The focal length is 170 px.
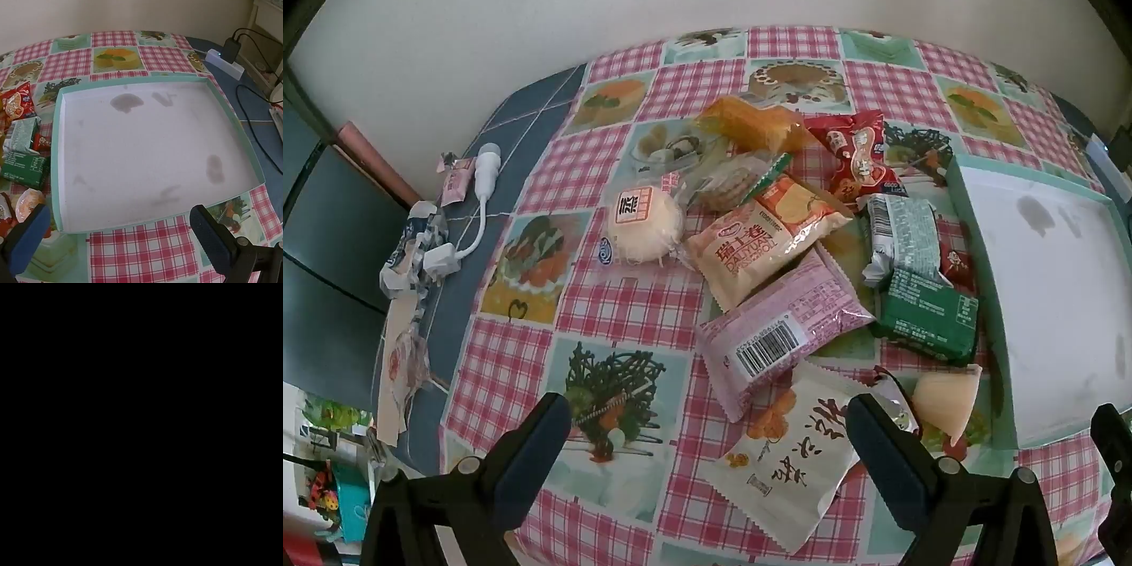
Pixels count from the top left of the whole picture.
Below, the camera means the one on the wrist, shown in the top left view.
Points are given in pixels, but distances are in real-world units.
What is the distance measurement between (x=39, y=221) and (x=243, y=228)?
24.8cm

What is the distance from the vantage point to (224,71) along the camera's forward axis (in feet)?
1.320

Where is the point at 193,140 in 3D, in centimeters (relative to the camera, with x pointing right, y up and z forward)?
(8.2, 0.3, 25.6)

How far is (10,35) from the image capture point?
1.135ft

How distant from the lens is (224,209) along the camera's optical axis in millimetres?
202

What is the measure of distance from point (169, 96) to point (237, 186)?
0.197 meters

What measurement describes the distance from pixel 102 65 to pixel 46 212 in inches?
13.48

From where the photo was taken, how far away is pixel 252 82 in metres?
0.405

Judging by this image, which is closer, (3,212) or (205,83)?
(3,212)

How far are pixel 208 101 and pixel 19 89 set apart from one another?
35.9 cm

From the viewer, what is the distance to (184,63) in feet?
1.269

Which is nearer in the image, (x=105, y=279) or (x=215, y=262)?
(x=215, y=262)

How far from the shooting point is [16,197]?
155mm

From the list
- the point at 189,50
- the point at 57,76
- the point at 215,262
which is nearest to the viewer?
the point at 215,262

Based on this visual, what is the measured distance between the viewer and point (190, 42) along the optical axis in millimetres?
469

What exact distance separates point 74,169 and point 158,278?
17.3 centimetres

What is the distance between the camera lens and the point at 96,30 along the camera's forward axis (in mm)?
437

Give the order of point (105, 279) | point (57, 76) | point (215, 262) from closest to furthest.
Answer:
point (215, 262) → point (105, 279) → point (57, 76)

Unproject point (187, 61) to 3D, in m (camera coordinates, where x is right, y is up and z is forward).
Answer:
(0.125, 0.208, 0.394)

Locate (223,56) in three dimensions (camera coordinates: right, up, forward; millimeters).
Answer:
(230, 236, 380)

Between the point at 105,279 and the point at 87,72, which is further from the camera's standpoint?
the point at 87,72

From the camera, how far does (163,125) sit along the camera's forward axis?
0.870ft

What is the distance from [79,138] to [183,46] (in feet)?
1.341
